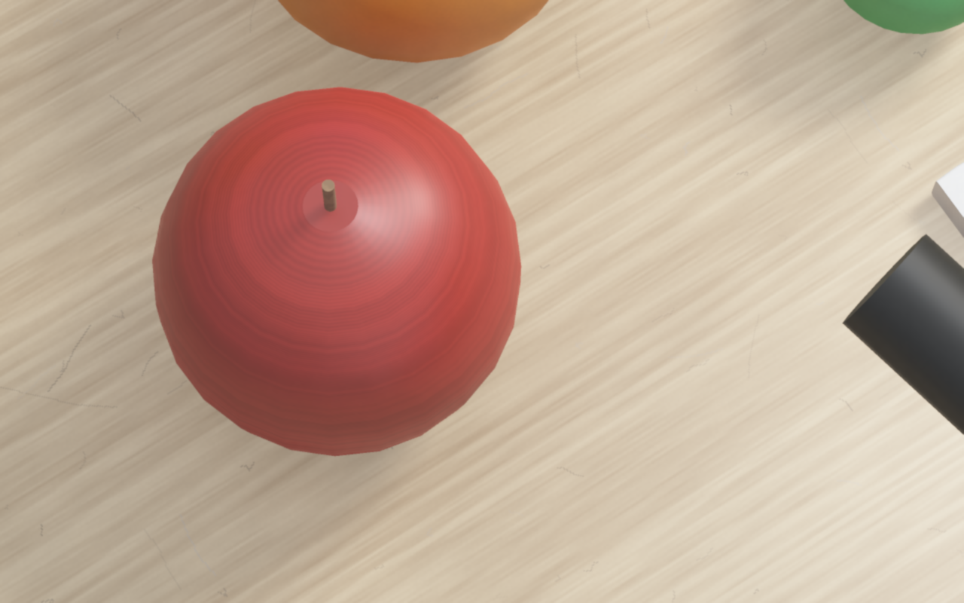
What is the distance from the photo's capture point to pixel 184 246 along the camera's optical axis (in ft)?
1.925

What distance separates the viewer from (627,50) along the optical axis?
2.190 ft

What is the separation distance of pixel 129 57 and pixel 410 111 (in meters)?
0.097

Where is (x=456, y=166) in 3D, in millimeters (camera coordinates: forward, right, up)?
(591, -5, 27)

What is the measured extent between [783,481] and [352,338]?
0.365 feet

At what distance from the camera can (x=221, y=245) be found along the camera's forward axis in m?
0.580

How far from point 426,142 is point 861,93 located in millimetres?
123

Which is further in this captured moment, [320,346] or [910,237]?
[910,237]

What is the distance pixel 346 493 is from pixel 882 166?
14.2 cm

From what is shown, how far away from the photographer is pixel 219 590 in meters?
0.621

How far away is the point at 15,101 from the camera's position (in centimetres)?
66.2

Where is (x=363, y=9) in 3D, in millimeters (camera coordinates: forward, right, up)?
(618, -25, 62)

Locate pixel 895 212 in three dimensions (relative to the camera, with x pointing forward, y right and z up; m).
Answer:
(0.654, 0.092, 0.020)

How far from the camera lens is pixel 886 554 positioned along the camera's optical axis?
625mm

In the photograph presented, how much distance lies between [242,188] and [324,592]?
94 mm

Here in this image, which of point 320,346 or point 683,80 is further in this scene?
point 683,80

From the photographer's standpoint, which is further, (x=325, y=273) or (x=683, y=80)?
(x=683, y=80)

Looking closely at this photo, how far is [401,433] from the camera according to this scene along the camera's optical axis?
597 millimetres

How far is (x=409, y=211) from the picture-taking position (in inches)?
22.78

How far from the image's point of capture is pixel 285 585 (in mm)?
622

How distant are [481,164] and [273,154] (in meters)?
0.045
